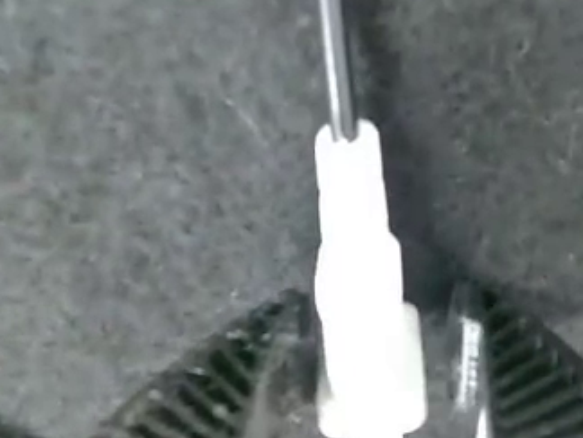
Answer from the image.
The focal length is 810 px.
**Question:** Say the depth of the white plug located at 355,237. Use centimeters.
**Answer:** It's about 10 cm away.

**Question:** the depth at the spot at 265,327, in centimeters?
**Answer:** Somewhere near 12 cm.

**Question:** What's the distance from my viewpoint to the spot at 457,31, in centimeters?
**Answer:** 9 cm from the camera.

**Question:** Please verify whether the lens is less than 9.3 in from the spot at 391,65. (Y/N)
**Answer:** Y

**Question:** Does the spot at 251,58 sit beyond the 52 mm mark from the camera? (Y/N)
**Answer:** Y

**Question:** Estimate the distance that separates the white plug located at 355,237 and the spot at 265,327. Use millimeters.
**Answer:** Approximately 22 mm.

